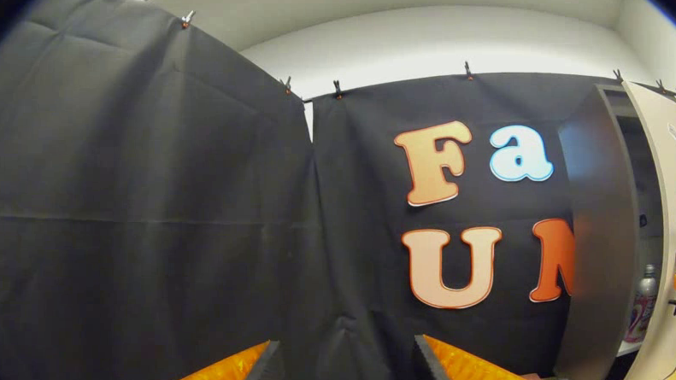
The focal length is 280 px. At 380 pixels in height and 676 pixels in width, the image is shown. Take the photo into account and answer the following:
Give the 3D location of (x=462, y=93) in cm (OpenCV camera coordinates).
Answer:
(49.7, -45.8, 96.7)

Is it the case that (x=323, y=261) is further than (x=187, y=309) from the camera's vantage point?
Yes

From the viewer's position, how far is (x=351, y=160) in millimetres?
1099

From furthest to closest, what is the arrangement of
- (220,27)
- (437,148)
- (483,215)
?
(220,27) > (437,148) > (483,215)

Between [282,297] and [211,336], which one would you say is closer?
[211,336]

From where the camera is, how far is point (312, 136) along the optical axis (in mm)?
1140

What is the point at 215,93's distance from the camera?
63.1cm

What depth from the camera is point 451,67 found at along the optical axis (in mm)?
1006

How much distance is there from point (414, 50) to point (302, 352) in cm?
192.8

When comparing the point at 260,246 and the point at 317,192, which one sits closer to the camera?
the point at 260,246

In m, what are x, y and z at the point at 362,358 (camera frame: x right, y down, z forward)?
(0.096, 0.746, 0.880)

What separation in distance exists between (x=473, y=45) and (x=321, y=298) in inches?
71.31

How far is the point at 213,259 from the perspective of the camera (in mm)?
544

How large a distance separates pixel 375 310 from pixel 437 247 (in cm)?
37.2

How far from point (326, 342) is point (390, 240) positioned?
49.0cm

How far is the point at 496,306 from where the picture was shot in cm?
74.1

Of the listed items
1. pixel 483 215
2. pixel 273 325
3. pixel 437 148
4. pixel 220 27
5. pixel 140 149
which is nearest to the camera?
pixel 140 149

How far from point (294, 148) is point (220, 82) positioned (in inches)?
15.56

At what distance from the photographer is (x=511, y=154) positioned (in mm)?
835

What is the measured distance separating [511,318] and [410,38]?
6.163 feet

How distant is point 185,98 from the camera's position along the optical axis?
1.767 ft

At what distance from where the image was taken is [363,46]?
1699 mm

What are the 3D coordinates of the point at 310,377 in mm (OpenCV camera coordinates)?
(-96, 693, 697)
